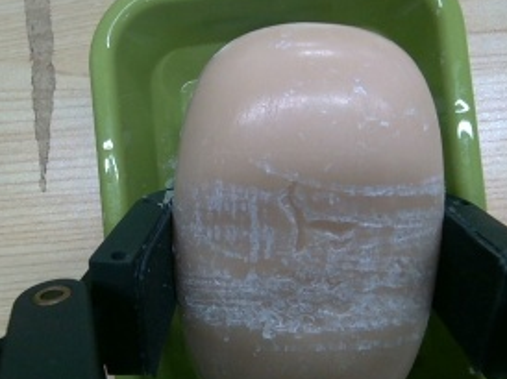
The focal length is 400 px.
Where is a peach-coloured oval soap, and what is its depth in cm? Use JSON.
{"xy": [309, 183], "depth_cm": 7.0}
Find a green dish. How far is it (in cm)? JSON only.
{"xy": [165, 30], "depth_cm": 11.1}
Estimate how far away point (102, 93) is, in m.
0.097
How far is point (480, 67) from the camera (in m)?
0.130
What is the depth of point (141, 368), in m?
0.072
